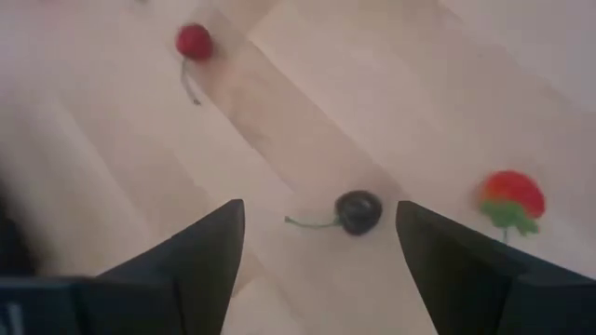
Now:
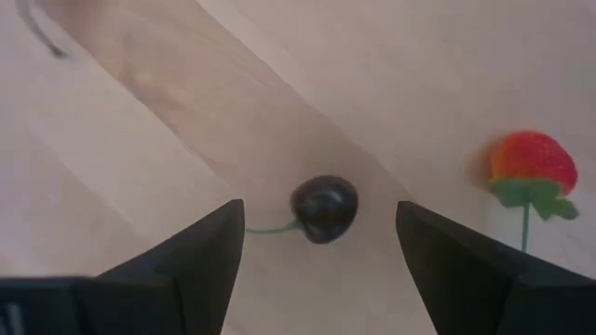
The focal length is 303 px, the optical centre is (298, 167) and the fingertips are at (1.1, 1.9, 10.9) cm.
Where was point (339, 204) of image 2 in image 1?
[368, 209]
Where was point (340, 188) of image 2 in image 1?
[370, 198]
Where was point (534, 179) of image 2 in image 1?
[513, 204]
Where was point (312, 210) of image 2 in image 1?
[349, 212]
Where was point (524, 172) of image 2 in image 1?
[507, 200]
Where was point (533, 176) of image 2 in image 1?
[513, 202]
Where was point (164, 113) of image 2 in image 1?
[254, 142]
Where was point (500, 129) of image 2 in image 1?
[491, 170]
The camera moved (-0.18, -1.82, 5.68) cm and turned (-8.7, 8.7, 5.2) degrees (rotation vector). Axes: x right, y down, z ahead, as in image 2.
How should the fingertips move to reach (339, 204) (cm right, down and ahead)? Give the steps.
Same point in image 1: (368, 209)
Lens distortion: small
Corrected for the turn = (368, 209) rotated by (8.7, -8.7, -5.2) degrees = (322, 158)
Disparity in y = 158 − 204 = -46 px
Pixels from centre = 158 − 167 = -9 px
Depth = (focal length × move down − pixels from centre × move ahead) / disparity = (303 × (-1.82) − (-9) × 5.68) / (-46) = (-551.46 − (-51.12)) / (-46) = -500.34 / (-46) = 10.9 cm
Right of the camera = (x − centre x) × depth / focal length = (339 − 298) × 10.9 / 303 = 1.5 cm
Down from the camera = (y − centre y) × depth / focal length = (204 − 167) × 10.9 / 303 = 1.3 cm
Offset = (right, down, depth) − fingertips = (1.5, 1.3, 10.9) − (1.1, 1.9, 10.9) = (0.4, -0.6, 0.0) cm
Between the fingers? yes
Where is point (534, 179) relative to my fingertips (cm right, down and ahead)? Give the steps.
Same point in image 1: (513, 204)
Lens distortion: small
Corrected for the turn = (513, 204) rotated by (8.7, -8.7, -5.2) degrees = (450, 141)
Disparity in x = 450 − 534 = -84 px
Pixels from centre = 450 − 298 = 152 px
Depth = (focal length × move right − pixels from centre × move ahead) / disparity = (303 × (-0.18) − 152 × 5.68) / (-84) = (-54.54 − 863.36) / (-84) = -917.9 / (-84) = 10.9 cm
Right of the camera = (x − centre x) × depth / focal length = (534 − 298) × 10.9 / 303 = 8.5 cm
Down from the camera = (y − centre y) × depth / focal length = (179 − 167) × 10.9 / 303 = 0.4 cm
Offset = (right, down, depth) − fingertips = (8.5, 0.4, 10.9) − (1.1, 1.9, 10.9) = (7.4, -1.5, 0.0) cm
Between the fingers? no
